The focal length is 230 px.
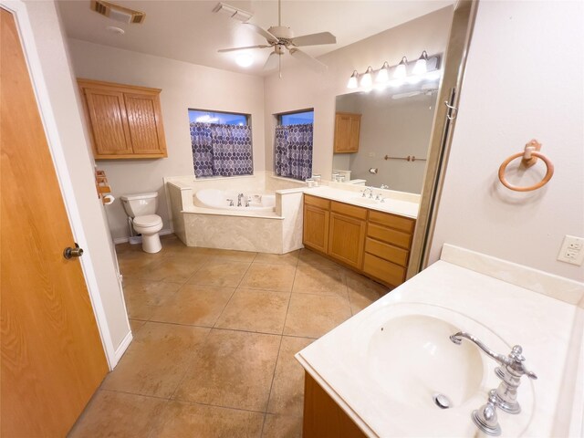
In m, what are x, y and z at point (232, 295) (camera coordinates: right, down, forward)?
(-0.62, 0.79, 2.41)

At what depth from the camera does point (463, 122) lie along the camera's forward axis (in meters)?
1.16

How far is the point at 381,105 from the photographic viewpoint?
276 cm

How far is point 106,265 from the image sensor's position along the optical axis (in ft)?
5.16

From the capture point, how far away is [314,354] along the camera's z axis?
0.77 metres

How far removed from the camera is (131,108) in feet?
10.3

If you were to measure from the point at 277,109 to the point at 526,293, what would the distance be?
412 cm

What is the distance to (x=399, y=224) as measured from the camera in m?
2.19

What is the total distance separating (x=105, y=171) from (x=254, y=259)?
246 cm

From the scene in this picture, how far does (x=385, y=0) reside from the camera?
205cm

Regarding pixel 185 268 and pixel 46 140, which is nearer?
pixel 46 140

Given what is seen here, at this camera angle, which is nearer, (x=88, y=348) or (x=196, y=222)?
(x=88, y=348)

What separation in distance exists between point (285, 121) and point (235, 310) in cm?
356

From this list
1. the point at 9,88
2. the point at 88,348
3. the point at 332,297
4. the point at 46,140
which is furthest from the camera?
the point at 332,297

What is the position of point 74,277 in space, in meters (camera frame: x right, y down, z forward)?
(-1.19, 0.32, 1.28)

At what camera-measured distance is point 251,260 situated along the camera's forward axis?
3.12 m

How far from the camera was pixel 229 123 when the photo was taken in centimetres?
431

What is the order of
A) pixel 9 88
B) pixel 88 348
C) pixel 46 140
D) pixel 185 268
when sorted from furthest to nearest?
pixel 185 268 > pixel 88 348 > pixel 46 140 > pixel 9 88

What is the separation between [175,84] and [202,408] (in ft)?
13.4

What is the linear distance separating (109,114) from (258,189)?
257 cm

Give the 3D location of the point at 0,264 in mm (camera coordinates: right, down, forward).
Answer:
(-1107, 171, 885)

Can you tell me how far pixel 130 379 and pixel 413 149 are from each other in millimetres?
3173

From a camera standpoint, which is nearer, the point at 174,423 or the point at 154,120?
the point at 174,423
